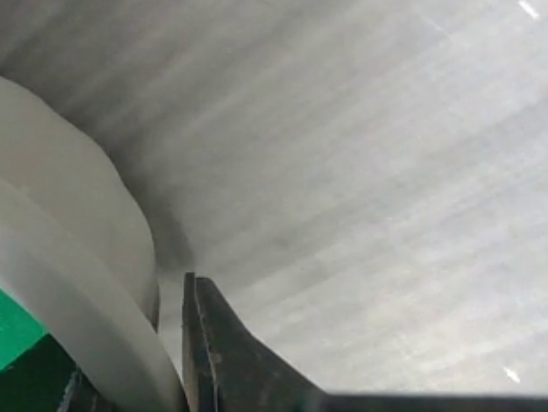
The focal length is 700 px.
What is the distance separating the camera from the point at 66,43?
126 mm

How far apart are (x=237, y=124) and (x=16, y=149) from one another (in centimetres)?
4.5

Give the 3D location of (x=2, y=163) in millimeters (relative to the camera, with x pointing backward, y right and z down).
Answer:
(-99, -40, -6)

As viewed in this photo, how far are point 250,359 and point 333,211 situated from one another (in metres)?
0.057

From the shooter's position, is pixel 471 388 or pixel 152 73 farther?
pixel 471 388

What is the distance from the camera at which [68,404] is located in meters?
0.073

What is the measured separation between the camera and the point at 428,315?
0.160 meters

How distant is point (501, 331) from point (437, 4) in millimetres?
77

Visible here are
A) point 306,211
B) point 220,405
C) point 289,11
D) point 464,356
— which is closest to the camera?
point 220,405

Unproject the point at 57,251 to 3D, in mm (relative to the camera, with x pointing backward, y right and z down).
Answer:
(-82, -27, 6)

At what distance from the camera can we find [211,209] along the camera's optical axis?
147 mm

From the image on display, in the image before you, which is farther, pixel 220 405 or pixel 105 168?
pixel 105 168

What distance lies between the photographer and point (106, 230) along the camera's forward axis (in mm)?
112

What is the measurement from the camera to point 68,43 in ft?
0.414

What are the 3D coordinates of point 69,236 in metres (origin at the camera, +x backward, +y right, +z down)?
(-0.086, -0.026, 0.004)

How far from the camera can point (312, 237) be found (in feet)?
0.490

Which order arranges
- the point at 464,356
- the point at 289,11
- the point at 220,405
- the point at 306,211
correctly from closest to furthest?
the point at 220,405 → the point at 289,11 → the point at 306,211 → the point at 464,356

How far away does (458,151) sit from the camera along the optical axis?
0.445 feet

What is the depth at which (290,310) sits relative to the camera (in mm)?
162

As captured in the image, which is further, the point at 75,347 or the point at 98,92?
the point at 98,92

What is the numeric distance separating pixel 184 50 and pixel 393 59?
1.46 inches

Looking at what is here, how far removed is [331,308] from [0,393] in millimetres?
95
